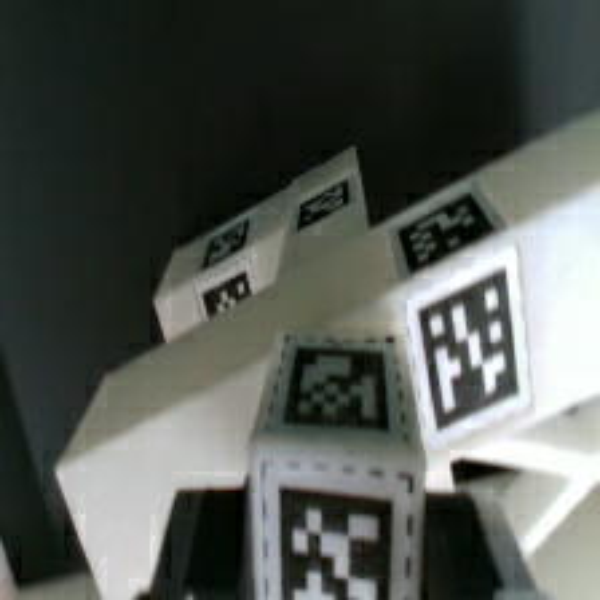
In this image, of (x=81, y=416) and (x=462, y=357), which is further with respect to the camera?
(x=81, y=416)

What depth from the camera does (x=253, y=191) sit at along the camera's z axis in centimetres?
19.9

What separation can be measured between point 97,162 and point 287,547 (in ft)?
0.556

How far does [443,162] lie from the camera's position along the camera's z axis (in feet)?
0.631

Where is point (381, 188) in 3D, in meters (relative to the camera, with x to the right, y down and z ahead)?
(0.036, -0.028, 0.196)

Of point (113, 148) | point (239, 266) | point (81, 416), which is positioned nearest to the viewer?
point (239, 266)

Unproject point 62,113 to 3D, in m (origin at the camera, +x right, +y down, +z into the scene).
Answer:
(-0.111, -0.047, 0.195)

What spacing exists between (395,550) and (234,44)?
151 mm

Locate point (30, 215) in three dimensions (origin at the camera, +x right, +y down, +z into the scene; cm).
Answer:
(-13.3, -2.2, 20.6)

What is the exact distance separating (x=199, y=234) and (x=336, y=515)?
5.94 inches

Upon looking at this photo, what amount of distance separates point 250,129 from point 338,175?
51 millimetres

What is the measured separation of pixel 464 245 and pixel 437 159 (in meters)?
0.098

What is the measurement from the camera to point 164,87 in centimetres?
19.1

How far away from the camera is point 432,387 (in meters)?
0.105

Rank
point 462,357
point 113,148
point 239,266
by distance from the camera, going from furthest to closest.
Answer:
point 113,148
point 239,266
point 462,357

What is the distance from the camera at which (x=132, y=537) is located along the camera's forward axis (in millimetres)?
118

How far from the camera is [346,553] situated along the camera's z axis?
7.0 cm

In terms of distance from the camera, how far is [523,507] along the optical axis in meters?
0.125

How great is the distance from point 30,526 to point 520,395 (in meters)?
0.261

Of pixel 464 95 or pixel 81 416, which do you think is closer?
pixel 464 95

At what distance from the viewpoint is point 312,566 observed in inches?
2.81

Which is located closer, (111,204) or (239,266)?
(239,266)

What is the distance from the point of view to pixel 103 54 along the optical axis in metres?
0.189
